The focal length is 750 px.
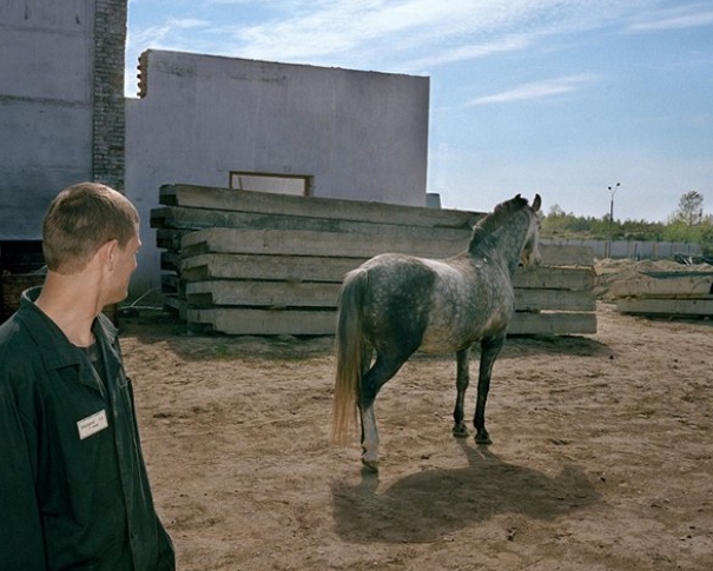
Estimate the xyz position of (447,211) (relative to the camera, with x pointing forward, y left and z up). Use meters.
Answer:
(12.59, -1.49, 1.23)

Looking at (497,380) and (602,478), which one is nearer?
(602,478)

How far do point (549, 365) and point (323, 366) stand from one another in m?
3.02

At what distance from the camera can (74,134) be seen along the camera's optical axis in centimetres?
1416

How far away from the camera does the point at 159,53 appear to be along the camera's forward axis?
14.9m

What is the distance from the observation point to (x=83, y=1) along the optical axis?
14.2 metres

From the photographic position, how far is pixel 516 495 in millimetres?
5138

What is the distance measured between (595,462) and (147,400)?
4.15 meters

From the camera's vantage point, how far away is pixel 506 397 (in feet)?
26.3

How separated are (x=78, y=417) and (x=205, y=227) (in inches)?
376

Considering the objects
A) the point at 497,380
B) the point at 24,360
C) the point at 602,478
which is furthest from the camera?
the point at 497,380

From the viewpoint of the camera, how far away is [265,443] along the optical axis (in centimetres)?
609

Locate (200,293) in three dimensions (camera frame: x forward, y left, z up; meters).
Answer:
(10.38, 2.18, -0.12)

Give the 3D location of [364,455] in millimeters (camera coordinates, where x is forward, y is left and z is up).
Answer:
(5503, -59, -1249)

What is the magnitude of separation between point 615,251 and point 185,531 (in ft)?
120

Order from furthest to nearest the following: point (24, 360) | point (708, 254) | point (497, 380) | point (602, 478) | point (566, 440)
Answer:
point (708, 254), point (497, 380), point (566, 440), point (602, 478), point (24, 360)

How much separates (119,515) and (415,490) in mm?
3537

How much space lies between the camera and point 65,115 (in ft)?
46.2

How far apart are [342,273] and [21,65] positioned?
7831mm

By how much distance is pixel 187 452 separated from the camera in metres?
5.79

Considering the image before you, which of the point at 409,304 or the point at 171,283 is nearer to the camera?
the point at 409,304

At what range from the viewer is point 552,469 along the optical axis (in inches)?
226

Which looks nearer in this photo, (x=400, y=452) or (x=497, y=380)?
(x=400, y=452)
